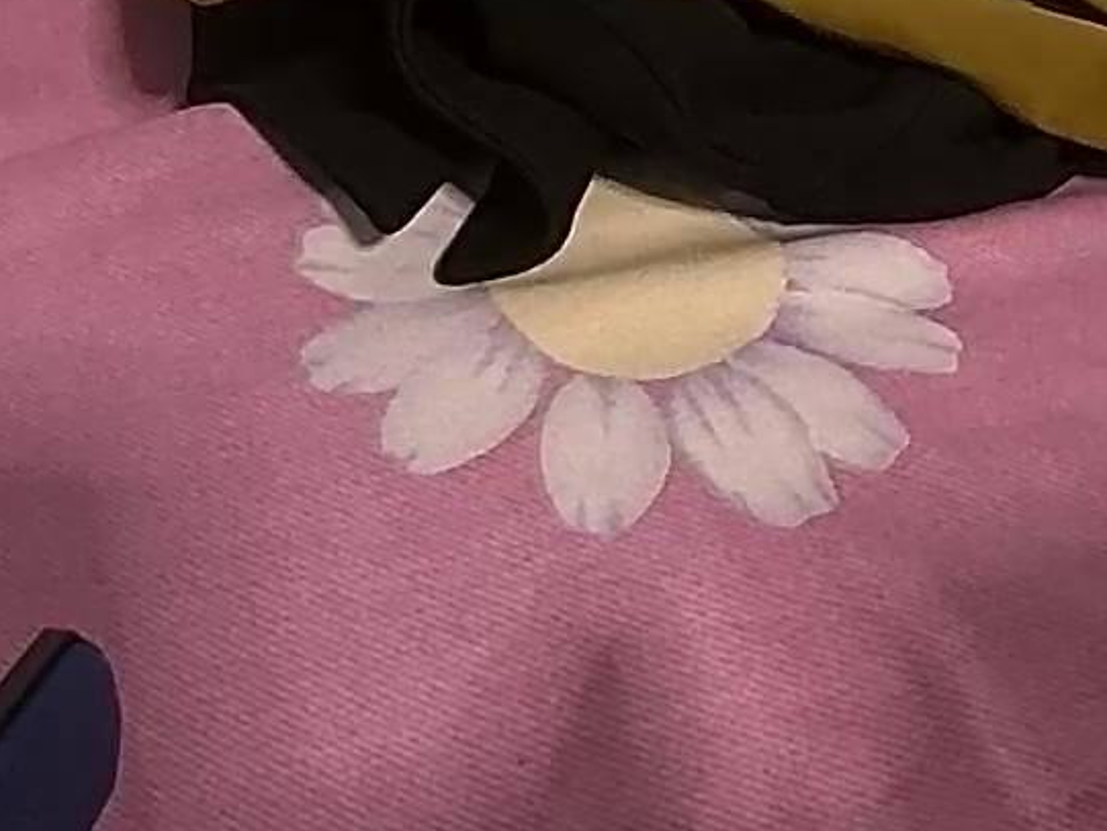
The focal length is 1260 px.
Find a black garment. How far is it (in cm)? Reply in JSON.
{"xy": [508, 86], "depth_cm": 26.3}
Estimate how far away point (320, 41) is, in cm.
28.8
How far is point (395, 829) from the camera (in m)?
0.175
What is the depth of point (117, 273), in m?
0.258
